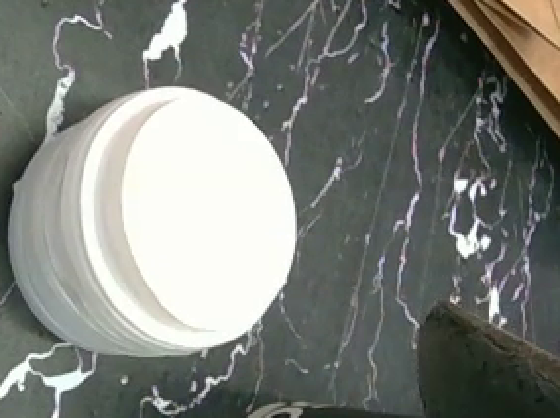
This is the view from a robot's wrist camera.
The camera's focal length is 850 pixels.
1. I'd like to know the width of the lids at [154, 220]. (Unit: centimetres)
10.0cm
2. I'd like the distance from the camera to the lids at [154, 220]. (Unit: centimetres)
26.3cm
